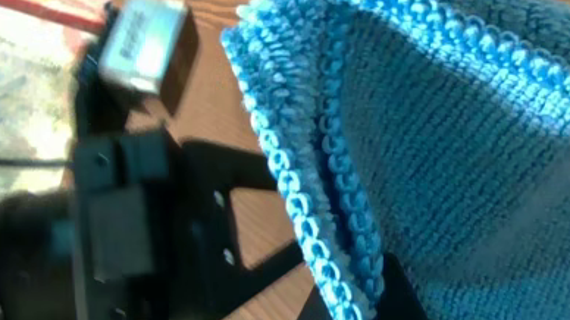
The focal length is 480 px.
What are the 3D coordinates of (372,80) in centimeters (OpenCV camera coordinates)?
(1.8, -1.6, 9.3)

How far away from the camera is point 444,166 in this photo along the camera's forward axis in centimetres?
10.1

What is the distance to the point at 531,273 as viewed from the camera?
10.4 cm

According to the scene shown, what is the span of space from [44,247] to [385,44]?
0.132m

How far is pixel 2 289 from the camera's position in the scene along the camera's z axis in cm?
16.6

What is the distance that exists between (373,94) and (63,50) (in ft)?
3.202

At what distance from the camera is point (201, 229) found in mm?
171

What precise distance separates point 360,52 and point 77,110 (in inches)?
4.83

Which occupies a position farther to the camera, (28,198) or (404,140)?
(28,198)

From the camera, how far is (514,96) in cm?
9.2

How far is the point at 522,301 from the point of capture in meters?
0.104

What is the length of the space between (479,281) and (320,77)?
0.059 metres

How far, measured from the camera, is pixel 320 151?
82 millimetres

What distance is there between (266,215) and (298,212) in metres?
0.252

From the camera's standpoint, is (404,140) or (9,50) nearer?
(404,140)

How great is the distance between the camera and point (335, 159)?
83 millimetres

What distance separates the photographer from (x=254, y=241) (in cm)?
33.5

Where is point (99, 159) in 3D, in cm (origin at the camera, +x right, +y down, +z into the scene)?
(-5.5, -0.1, 15.3)

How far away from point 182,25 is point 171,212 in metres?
0.072

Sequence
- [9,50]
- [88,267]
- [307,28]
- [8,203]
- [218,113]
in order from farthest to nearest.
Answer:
[9,50]
[218,113]
[8,203]
[88,267]
[307,28]

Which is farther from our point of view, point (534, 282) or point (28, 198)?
point (28, 198)

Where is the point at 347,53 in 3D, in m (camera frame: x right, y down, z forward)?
(0.012, -0.021, 0.090)

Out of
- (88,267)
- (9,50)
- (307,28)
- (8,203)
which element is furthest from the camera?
(9,50)
